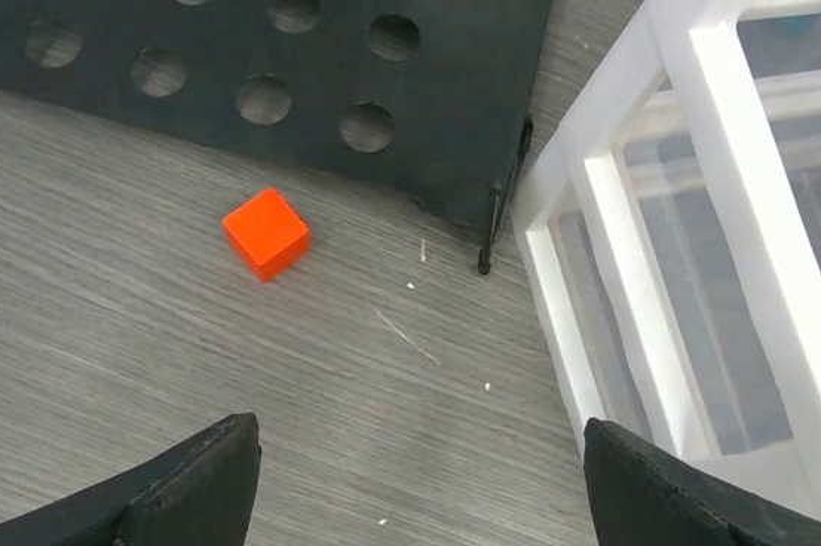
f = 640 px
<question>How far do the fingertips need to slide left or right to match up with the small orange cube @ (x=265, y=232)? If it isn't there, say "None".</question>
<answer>6.3 cm left, approximately.</answer>
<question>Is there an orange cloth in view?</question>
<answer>no</answer>
